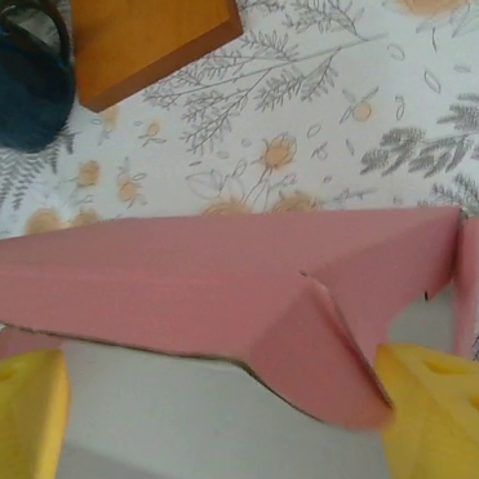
**Is the wooden board at (154, 9) farther left than the robot hand? Return a boolean.**
True

**To move the paper box at (212, 384) onto the spot where the wooden board at (154, 9) is, which way and how far in camera left/right, up/down and forward/back?**
3.7 centimetres to the left; 21.1 centimetres up; 7.0 centimetres forward

